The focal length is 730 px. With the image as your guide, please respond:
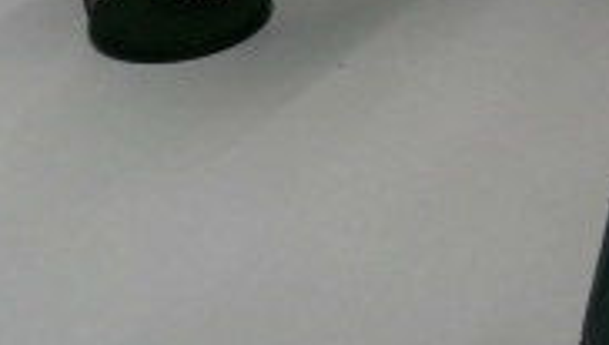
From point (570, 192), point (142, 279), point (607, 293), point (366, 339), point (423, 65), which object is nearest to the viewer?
point (607, 293)

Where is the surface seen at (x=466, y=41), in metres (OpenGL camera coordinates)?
(0.062, 0.050, -0.300)

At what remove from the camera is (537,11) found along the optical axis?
0.316 meters

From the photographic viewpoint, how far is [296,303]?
19.4cm

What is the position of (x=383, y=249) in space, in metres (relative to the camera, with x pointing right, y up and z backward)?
(0.022, -0.022, -0.209)

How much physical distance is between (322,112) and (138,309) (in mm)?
107

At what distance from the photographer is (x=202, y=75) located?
294 mm

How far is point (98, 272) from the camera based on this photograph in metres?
0.207

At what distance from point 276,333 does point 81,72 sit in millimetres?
170

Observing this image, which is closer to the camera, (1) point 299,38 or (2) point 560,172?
(2) point 560,172

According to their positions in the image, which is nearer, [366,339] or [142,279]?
[366,339]

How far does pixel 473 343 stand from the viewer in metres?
0.181

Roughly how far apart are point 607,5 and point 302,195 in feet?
0.545

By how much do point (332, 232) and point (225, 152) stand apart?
56mm

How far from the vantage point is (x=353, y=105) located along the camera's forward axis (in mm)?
270

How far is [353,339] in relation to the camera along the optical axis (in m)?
0.184

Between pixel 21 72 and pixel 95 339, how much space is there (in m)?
0.165

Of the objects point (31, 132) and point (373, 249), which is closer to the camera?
point (373, 249)

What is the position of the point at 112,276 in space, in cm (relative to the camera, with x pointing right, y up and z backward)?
(-5.6, -3.0, -20.6)

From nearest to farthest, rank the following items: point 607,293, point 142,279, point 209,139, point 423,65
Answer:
point 607,293 → point 142,279 → point 209,139 → point 423,65

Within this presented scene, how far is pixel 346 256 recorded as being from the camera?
207 millimetres

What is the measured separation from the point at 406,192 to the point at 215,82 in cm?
9.9

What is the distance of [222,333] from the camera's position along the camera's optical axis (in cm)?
18.7
